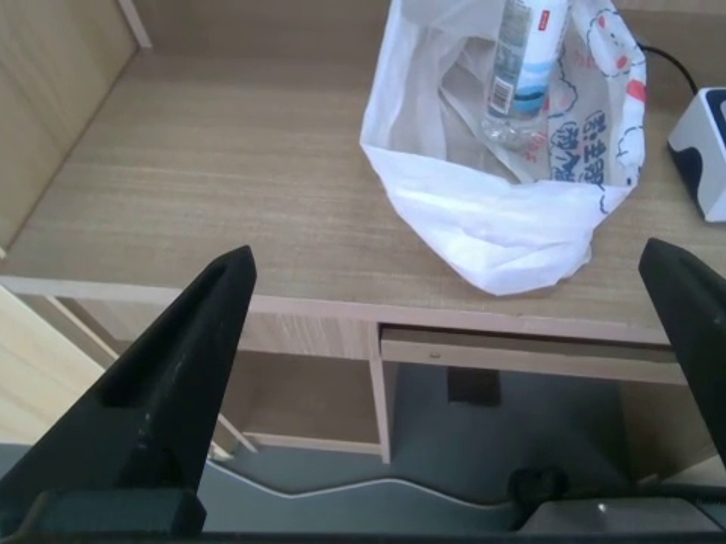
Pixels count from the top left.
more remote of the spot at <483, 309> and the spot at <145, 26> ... The spot at <145, 26>.
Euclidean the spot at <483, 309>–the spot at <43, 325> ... 0.424 m.
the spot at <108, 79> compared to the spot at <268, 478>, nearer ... The spot at <108, 79>.
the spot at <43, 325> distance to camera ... 0.512 m.
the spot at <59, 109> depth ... 0.492 m.
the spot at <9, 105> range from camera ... 0.438 m.
